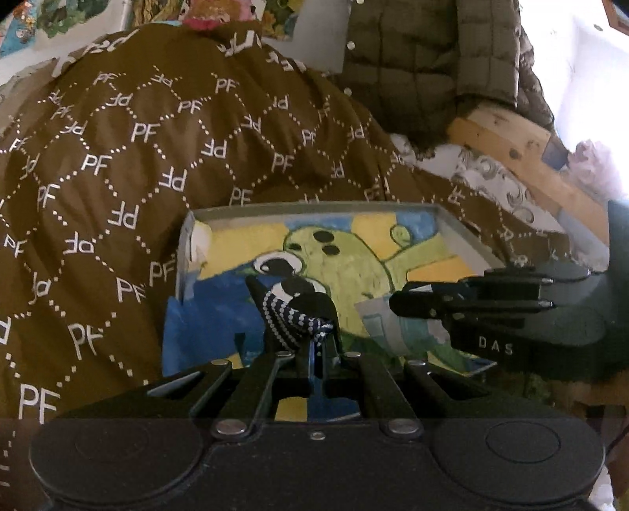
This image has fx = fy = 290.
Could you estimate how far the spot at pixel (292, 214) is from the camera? 35.8 cm
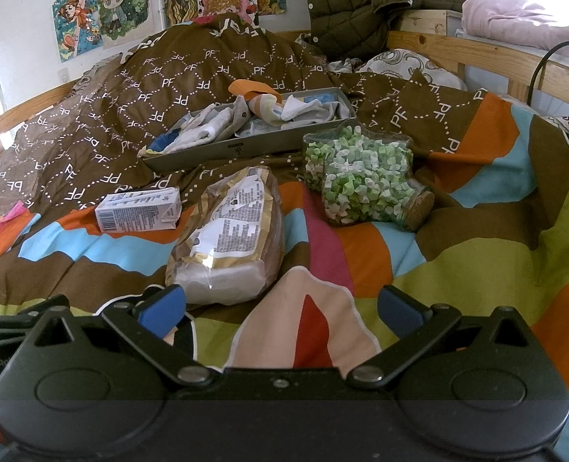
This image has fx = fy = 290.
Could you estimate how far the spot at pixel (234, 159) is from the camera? 45.6 cm
